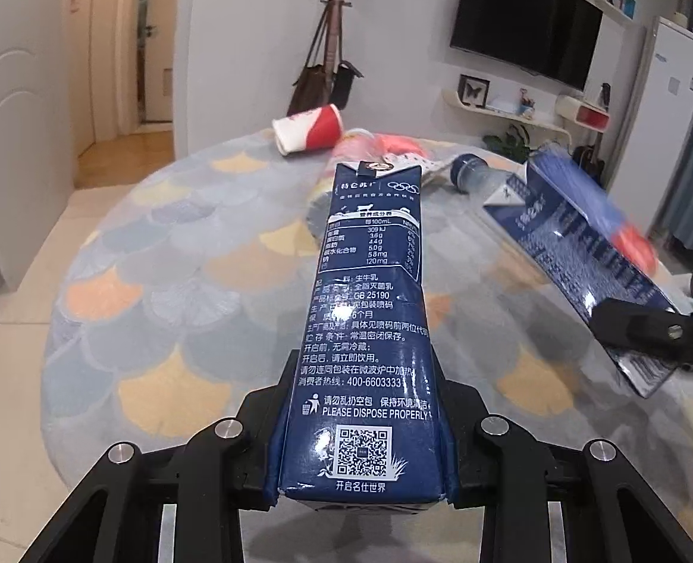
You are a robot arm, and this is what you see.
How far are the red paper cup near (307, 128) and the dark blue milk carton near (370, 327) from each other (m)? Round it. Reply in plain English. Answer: Estimated: 0.3 m.
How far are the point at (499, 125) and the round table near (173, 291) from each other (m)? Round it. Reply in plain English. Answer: Estimated: 2.2 m.
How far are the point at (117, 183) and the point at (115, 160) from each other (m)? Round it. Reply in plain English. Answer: Estimated: 0.5 m.
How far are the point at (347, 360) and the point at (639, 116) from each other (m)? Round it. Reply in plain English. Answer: Estimated: 2.9 m.
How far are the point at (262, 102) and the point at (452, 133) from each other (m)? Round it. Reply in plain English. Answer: Estimated: 1.1 m.
